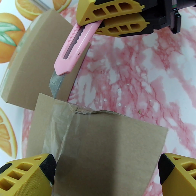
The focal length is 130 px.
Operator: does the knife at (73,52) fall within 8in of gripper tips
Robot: yes
